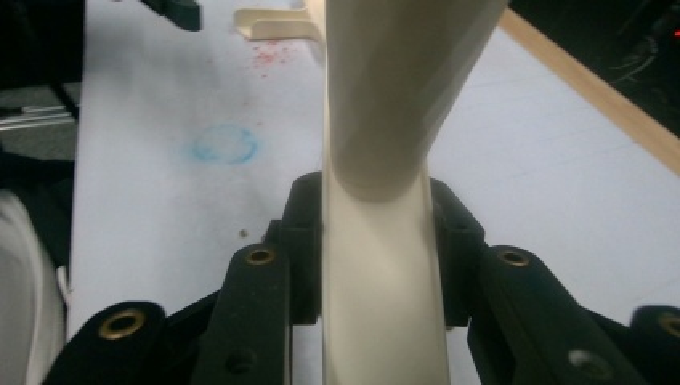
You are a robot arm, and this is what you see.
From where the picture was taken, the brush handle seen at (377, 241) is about eight centimetres away.
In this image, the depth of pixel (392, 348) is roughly seven centimetres.
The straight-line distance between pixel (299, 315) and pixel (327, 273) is one centimetre.
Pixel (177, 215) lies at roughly twenty-four centimetres from the camera.
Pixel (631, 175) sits thirty-two centimetres from the camera.
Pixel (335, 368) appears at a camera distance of seven centimetres.
